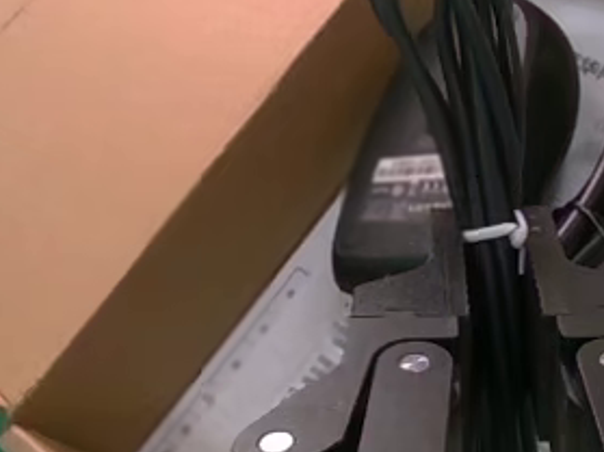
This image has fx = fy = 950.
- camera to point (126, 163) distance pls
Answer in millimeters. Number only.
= 302
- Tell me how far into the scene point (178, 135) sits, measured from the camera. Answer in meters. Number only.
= 0.296
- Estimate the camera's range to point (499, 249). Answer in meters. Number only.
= 0.154
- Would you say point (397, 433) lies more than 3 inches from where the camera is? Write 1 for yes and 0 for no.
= 1
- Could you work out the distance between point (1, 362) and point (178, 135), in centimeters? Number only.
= 8.3
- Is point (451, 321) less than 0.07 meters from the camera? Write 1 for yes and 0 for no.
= 0
